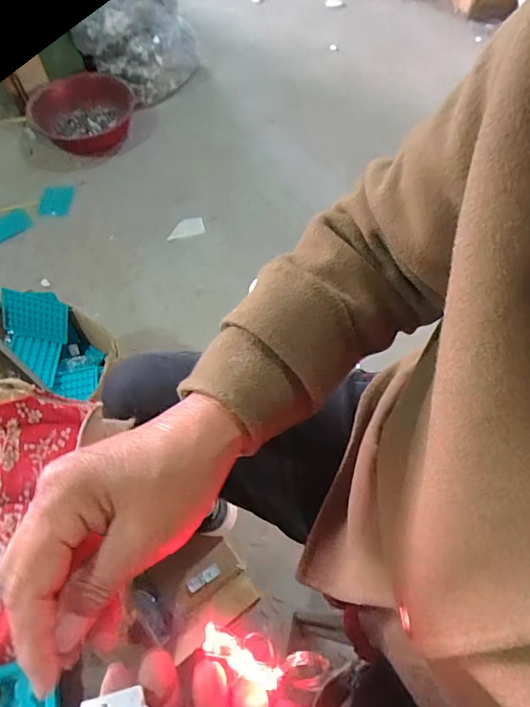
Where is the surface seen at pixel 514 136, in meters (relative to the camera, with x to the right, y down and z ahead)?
(0.090, -0.078, 0.157)

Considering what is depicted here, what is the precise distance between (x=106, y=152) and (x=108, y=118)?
0.125 metres

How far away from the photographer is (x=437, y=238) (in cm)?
24.6

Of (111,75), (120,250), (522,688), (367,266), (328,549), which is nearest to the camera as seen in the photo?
(522,688)

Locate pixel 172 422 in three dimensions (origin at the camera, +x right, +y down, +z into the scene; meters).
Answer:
(-0.047, 0.035, 0.219)

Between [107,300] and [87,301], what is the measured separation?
52mm

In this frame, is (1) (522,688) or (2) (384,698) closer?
(1) (522,688)

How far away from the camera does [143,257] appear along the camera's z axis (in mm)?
1317

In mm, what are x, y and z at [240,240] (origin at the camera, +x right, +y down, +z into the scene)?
(-83, -377, 1452)

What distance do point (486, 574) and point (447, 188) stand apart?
184mm

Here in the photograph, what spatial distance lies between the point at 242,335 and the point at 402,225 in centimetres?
11.8

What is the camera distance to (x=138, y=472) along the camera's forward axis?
0.196m

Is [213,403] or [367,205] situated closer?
[213,403]

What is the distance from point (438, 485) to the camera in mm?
192

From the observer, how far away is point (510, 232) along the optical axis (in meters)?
0.162

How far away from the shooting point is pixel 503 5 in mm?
2014

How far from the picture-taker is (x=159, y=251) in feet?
4.388

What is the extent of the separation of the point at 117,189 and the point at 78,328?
0.757m

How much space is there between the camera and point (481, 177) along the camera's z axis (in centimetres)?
16.6

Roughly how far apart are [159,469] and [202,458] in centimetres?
2.1

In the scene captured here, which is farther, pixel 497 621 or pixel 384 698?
pixel 384 698

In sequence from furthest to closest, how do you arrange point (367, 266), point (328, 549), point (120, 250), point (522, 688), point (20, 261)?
point (120, 250)
point (20, 261)
point (328, 549)
point (367, 266)
point (522, 688)

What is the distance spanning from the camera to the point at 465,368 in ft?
0.577
